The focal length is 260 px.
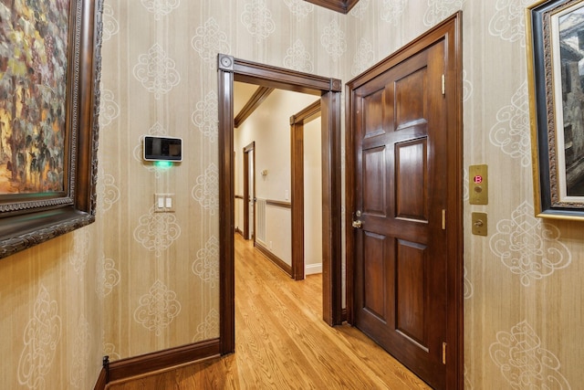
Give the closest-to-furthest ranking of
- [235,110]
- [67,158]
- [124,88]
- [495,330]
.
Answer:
[67,158], [495,330], [124,88], [235,110]

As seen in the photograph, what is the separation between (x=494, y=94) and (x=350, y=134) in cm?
108

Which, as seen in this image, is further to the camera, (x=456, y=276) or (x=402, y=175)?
(x=402, y=175)

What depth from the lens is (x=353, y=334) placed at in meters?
2.14

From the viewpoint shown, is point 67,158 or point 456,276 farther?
point 456,276

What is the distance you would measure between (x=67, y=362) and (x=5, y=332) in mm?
546

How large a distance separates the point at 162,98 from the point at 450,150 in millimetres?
1772

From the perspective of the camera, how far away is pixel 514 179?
1182mm

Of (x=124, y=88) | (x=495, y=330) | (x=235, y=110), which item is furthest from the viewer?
(x=235, y=110)

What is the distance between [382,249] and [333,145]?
929 mm

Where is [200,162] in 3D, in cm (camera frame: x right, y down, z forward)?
(-63, -23, 181)

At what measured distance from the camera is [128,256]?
1649 millimetres

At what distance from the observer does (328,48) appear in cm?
224

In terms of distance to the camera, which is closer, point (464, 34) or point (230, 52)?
point (464, 34)

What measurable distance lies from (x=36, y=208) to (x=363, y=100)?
81.6 inches

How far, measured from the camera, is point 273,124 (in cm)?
417

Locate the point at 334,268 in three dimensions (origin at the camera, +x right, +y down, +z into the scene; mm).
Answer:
(364, 634, 2256)

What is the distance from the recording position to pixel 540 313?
111 cm

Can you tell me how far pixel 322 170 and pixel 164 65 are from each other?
4.65 ft

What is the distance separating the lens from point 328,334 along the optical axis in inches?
83.7

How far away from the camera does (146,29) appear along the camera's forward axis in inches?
66.0

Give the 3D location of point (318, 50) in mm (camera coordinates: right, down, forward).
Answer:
(218, -1206, 2199)

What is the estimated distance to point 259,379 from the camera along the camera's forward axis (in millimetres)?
1630
